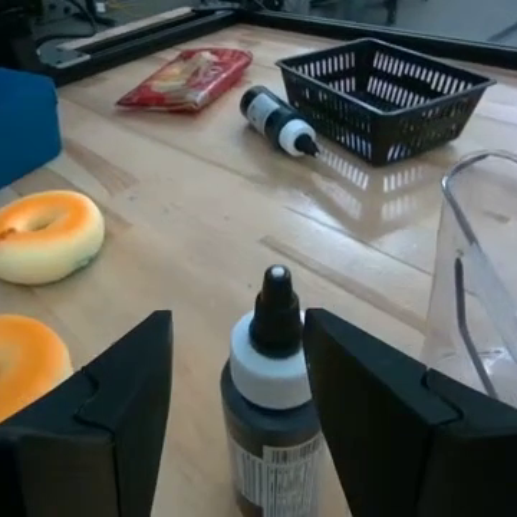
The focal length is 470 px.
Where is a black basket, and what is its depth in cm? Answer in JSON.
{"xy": [388, 94], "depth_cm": 45.4}
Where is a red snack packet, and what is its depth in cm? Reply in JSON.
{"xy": [188, 76], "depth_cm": 53.7}
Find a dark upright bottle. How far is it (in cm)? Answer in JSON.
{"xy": [270, 399], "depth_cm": 12.8}
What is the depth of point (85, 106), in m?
0.541
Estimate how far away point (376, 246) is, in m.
0.304
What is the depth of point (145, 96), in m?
0.503
